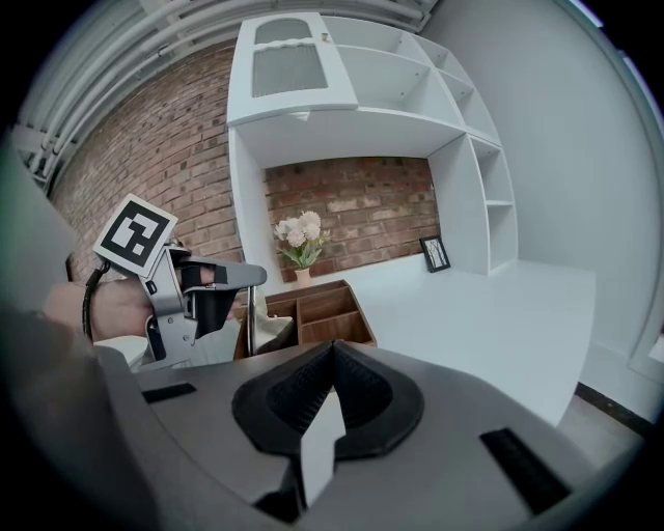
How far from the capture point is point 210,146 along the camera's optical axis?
1.583 feet

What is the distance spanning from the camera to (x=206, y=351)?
46.7 centimetres

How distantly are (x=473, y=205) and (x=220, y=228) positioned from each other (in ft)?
3.17

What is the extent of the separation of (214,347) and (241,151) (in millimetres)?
662

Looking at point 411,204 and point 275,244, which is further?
point 411,204

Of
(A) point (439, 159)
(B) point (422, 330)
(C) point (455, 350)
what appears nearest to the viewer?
(C) point (455, 350)

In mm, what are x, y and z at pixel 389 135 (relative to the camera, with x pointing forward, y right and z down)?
(402, 178, -415)

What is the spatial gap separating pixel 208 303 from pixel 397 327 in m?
0.35

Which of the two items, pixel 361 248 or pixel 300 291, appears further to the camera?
pixel 361 248

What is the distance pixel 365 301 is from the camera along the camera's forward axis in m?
0.48

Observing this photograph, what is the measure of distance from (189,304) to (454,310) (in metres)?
0.51

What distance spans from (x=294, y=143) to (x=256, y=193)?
18.3 cm

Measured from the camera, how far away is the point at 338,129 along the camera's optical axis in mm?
352

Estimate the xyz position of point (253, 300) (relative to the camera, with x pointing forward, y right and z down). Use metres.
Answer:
(0.200, -0.111, 0.049)

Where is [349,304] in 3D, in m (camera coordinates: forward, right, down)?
(0.276, 0.027, 0.071)

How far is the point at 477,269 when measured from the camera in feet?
1.53

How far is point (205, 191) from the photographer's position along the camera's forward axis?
51.4 cm

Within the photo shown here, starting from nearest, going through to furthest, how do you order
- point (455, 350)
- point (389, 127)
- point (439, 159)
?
point (455, 350) → point (389, 127) → point (439, 159)

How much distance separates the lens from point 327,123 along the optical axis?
32.2 cm

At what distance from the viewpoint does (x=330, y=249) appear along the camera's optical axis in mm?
633

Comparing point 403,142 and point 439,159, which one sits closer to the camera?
point 403,142

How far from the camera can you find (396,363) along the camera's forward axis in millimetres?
73

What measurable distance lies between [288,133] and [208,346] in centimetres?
77.5
